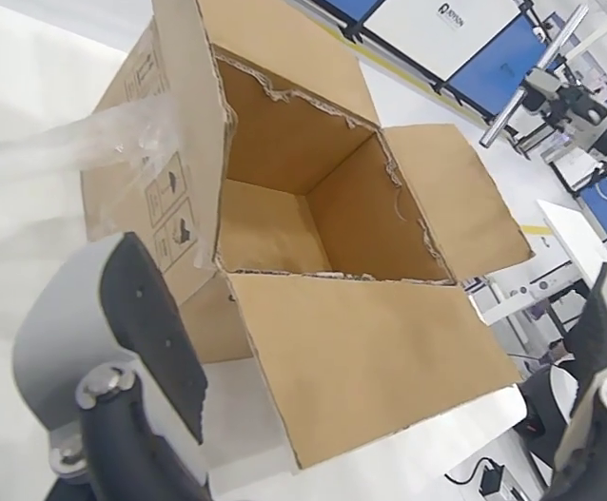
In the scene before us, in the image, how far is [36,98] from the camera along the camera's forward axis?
18.47 inches

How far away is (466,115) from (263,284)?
4728mm

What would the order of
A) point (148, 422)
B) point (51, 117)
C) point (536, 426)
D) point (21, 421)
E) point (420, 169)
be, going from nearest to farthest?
point (148, 422), point (21, 421), point (51, 117), point (420, 169), point (536, 426)

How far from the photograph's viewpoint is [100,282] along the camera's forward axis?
95 mm

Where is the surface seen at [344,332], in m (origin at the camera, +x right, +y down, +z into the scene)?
(0.028, 0.054, 0.303)

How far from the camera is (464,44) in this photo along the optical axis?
376.7 cm

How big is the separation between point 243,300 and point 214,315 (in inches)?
3.19

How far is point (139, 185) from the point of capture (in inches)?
14.00

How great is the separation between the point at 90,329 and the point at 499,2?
422.4cm

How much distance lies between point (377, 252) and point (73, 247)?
1.048 ft

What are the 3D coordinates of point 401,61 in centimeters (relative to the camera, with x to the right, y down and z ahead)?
(82.2, -159.8, 371.4)

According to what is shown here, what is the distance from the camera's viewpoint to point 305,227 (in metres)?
0.62

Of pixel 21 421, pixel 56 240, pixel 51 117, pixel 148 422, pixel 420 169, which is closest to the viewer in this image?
pixel 148 422

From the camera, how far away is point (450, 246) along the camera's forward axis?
51.0 centimetres

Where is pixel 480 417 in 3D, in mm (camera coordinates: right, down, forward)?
(273, 260, 672)

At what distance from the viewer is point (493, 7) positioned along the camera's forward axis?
346.3 centimetres

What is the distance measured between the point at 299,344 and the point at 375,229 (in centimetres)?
31.2

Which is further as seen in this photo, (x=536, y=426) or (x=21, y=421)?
(x=536, y=426)

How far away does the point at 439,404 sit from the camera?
1.025 ft

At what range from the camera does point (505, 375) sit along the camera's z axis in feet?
1.31

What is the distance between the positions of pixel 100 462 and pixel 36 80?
50.7 centimetres

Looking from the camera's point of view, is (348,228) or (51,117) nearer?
(51,117)
